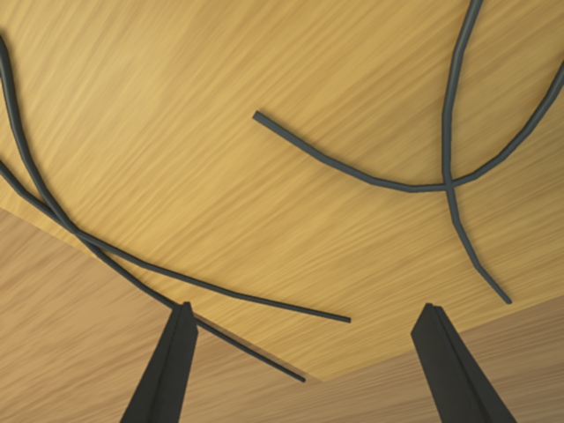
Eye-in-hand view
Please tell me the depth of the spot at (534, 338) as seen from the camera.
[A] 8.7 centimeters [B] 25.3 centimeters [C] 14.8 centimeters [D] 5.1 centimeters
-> B
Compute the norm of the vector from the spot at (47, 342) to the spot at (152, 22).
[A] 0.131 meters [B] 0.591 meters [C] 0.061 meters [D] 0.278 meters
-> D
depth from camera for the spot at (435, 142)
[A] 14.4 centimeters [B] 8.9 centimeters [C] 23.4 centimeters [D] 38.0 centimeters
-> A
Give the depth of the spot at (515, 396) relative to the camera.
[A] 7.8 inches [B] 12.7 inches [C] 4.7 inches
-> B
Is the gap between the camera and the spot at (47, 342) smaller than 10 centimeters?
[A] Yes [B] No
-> B
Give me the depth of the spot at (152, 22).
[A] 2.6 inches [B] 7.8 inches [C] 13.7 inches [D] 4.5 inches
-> D
